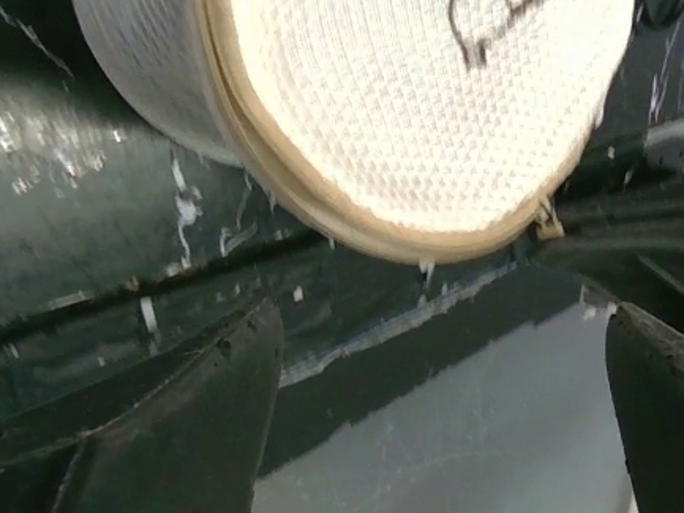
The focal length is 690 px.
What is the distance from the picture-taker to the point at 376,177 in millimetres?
189

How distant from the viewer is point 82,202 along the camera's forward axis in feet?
0.872

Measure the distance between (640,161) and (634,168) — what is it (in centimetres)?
1.1

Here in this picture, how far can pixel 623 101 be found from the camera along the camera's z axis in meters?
0.496

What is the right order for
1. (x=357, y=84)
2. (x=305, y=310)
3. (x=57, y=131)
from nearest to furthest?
(x=357, y=84), (x=57, y=131), (x=305, y=310)

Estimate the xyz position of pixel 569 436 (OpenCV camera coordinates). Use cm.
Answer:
(21.0, 16.6, 61.1)

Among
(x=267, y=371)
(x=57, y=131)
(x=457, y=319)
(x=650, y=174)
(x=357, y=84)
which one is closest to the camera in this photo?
(x=267, y=371)

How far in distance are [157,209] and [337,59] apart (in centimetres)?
13.4

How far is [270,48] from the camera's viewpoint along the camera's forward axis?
0.163m

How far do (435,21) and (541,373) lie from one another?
407mm

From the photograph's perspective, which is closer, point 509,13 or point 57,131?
point 509,13

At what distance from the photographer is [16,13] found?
0.233m

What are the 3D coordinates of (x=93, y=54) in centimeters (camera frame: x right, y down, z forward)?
(-8.3, -6.9, 24.6)

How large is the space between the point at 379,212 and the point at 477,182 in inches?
1.55

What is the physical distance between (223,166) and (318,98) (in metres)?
0.131

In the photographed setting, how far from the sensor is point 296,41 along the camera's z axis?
0.166 m

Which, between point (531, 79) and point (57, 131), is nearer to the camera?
point (531, 79)

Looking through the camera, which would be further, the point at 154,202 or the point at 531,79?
the point at 154,202

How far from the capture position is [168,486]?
0.097 m

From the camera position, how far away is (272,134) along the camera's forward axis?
168mm

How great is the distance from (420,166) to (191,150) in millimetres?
119

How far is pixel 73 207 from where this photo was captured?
26.4 centimetres

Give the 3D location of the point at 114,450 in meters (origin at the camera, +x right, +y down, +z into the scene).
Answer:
(-0.025, 0.022, 0.082)
